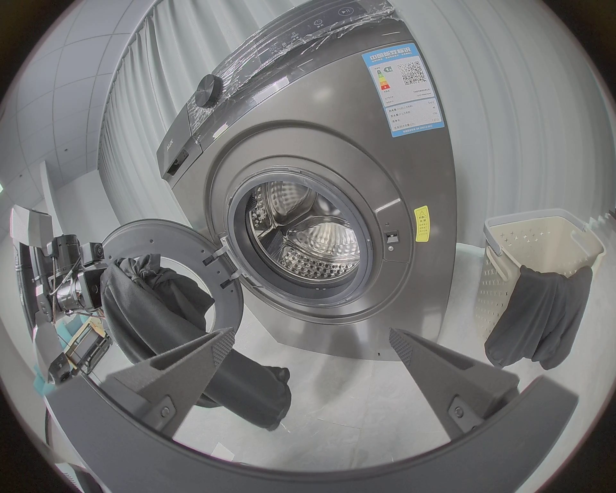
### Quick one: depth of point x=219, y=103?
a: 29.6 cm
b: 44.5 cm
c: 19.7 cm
c: 19.7 cm

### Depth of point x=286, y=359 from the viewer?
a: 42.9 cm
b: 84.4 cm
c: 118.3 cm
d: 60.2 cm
d: 60.2 cm

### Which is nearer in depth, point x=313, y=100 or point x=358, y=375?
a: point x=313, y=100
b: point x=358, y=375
a: point x=313, y=100

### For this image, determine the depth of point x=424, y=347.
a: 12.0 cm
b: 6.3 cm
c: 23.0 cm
b: 6.3 cm

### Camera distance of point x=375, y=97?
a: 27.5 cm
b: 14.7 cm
b: 14.7 cm

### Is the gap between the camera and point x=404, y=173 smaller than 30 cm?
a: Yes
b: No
a: Yes

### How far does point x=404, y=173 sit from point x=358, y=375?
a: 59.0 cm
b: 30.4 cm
a: 59.0 cm

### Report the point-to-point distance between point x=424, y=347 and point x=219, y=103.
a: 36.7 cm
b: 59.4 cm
a: 36.7 cm

